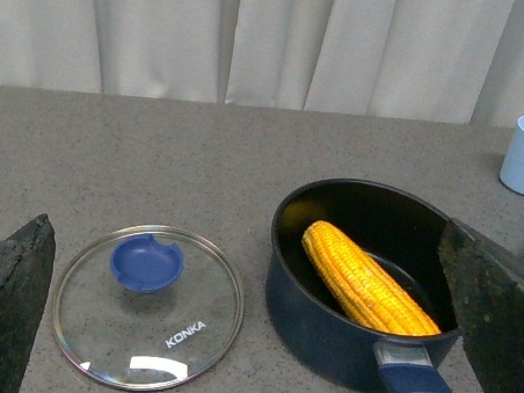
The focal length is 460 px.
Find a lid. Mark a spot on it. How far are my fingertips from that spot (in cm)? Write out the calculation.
Where the fingertips would meet: pixel (248, 232), depth ≈ 10.2 cm
Lid: pixel (148, 301), depth ≈ 41.0 cm
Ahead = object depth − fingertip depth = 41.0 − 10.2 = 30.8 cm
Right of the fingertips ≈ -5.7 cm
Down from the fingertips ≈ 11.8 cm
Straight-line distance = √(ahead² + right² + down²) = √(30.8² + (-5.7)² + 11.8²) = 33.5 cm
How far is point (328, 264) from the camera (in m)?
0.40
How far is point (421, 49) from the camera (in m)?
0.66
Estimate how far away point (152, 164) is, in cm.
59.0
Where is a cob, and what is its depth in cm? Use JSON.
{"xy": [372, 299], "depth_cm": 35.8}
